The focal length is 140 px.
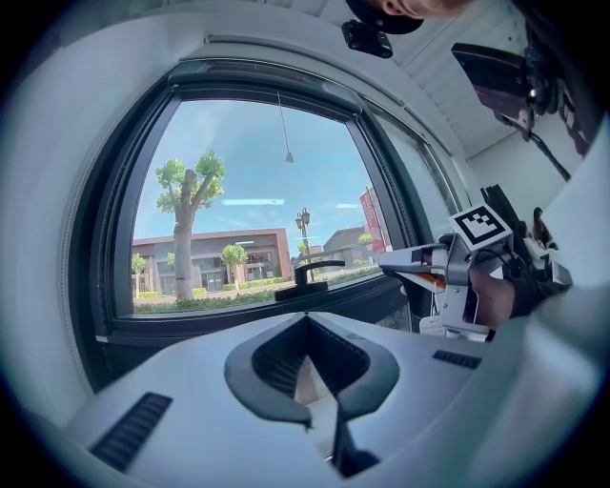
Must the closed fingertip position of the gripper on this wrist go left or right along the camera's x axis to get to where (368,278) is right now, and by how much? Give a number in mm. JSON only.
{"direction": "right", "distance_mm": 162}

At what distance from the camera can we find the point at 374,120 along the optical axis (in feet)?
1.731

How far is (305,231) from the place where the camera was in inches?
15.65

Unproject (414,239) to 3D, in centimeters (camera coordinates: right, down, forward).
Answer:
(37.3, -1.5, 42.0)

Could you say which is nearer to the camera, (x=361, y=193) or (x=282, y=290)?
(x=282, y=290)

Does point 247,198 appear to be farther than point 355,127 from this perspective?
No

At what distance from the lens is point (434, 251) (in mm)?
159

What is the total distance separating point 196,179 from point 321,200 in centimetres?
37.3

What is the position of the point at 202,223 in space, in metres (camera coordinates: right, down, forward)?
(-0.246, -0.050, 0.306)

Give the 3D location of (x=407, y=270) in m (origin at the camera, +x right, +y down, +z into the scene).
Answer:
(0.153, 0.038, 0.185)

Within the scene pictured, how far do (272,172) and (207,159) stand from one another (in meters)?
0.201

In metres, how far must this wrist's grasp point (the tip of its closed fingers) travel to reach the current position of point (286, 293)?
0.183

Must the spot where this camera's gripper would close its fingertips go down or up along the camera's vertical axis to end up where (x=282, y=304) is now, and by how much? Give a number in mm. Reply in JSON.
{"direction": "down", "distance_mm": 60}

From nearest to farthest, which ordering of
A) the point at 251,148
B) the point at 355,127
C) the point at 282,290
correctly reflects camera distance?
the point at 282,290 → the point at 251,148 → the point at 355,127

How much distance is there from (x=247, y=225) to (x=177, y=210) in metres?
0.186

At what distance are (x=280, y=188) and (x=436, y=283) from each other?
418mm

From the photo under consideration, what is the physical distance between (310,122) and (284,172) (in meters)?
0.354

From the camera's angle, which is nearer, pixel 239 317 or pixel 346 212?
pixel 239 317

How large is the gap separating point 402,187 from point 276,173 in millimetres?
455

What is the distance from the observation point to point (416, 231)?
1.413 feet

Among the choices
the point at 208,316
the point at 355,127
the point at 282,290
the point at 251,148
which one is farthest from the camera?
the point at 355,127

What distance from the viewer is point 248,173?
37.5cm

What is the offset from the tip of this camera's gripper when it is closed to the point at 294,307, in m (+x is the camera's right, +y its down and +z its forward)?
(-0.027, 0.067, 0.150)

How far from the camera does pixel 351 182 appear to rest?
1.691ft

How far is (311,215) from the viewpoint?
0.418 m

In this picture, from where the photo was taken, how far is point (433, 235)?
43.5 centimetres

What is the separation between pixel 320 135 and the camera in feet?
1.742
